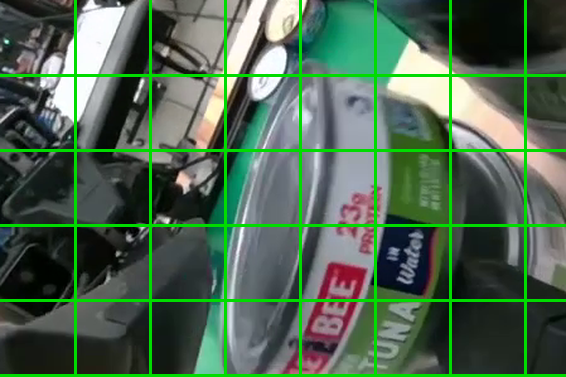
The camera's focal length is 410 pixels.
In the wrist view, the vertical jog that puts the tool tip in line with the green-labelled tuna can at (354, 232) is 1.7 cm up.
